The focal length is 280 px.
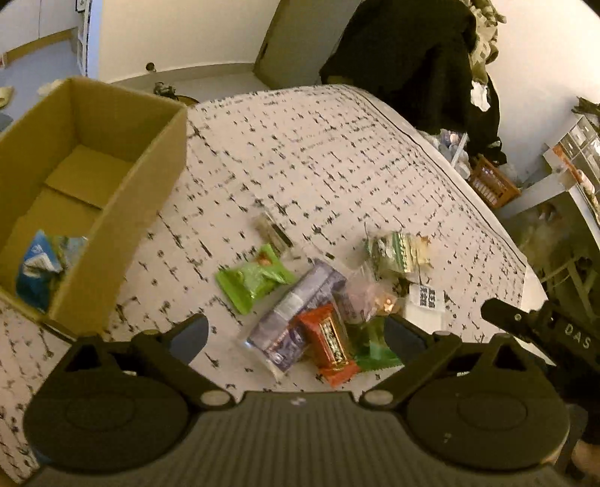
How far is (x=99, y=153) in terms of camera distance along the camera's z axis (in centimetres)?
24.8

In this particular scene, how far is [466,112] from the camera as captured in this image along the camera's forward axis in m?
0.581

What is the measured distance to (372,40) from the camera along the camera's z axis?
1.667 feet

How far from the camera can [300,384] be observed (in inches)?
8.49

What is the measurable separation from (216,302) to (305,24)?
1461mm

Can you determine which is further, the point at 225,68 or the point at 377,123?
the point at 225,68

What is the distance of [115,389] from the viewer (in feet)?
0.175

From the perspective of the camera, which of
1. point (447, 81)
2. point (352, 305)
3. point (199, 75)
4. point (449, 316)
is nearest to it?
point (352, 305)

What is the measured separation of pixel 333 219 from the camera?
333mm

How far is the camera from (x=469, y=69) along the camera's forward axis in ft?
1.571

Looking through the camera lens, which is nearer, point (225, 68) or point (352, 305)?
point (352, 305)

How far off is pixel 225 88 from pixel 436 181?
122.8cm

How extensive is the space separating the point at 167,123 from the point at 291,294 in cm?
19.1

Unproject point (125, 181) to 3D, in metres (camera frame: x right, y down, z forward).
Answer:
(-0.111, -0.044, 0.150)

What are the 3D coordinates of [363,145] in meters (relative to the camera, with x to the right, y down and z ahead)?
(0.110, -0.176, 0.440)

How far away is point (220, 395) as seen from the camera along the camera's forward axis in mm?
60

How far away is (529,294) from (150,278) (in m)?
0.644

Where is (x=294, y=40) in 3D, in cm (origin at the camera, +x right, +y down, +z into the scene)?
(-1.9, -110.2, 116.2)

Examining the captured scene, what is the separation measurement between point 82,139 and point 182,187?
5.76 inches

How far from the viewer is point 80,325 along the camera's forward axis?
0.423 feet

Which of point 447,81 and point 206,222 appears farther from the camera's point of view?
point 447,81

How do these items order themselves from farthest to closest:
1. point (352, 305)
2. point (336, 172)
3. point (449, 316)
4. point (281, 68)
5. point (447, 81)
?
point (281, 68)
point (447, 81)
point (336, 172)
point (449, 316)
point (352, 305)

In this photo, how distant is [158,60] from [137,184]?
1282 mm
